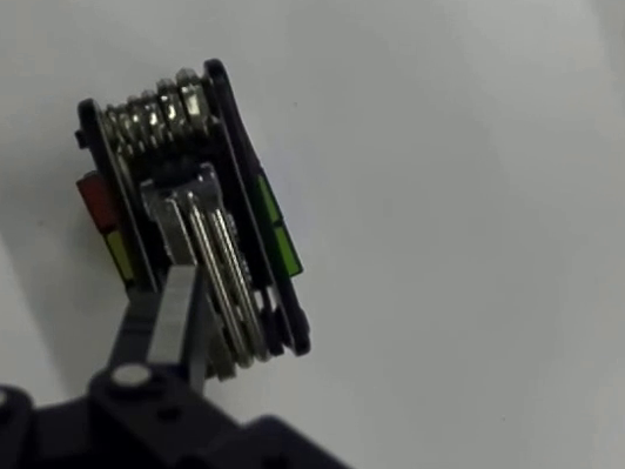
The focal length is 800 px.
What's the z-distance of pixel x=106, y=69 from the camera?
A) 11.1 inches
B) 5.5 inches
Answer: A)
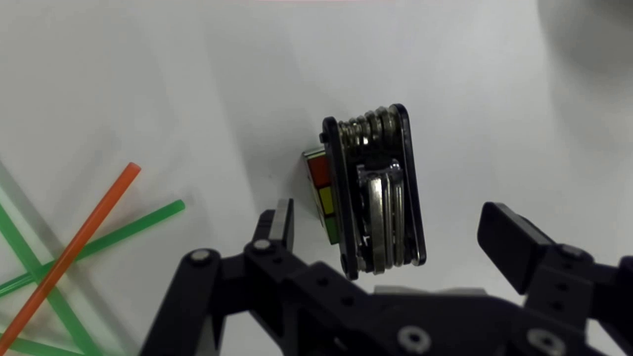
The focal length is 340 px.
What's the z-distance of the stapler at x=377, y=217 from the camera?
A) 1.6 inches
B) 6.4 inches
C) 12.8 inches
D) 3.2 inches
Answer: B)
